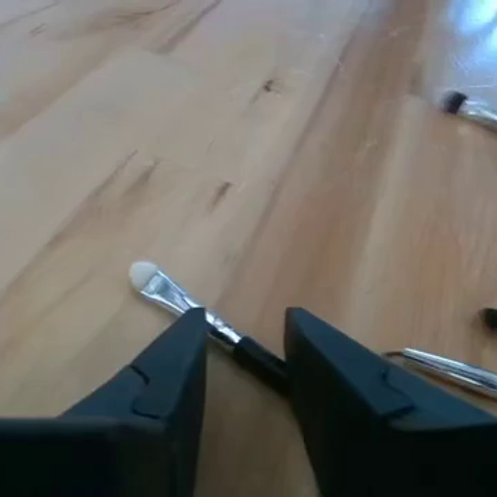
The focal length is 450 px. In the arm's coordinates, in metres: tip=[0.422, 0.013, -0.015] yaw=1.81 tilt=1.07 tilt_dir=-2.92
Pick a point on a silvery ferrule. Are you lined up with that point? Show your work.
Silvery ferrule: pixel (222, 329)
Where the gripper would land if lowered vertically: (248, 332)
Offset right in the image ≈ -0.006 m
Offset up in the image ≈ 0.000 m
Image right, in the arm's axes = (cos(yaw), sin(yaw)) = (cos(1.81), sin(1.81)) = (-0.237, 0.972)
Image up, in the arm's axes = (-sin(yaw), cos(yaw)) = (-0.972, -0.237)
Move = offset right × image right + offset up × image up = -0.006 × (-0.237, 0.972) + 0.000 × (-0.972, -0.237) = (0.001, -0.006) m
New position = tip + move = (0.422, 0.013) + (0.001, -0.006) = (0.423, 0.007) m
Distance to move = √(0.001² + (-0.006)²) = 0.006 m
Lined up (within 0.02 m)? 0.006 < 0.02, so yes
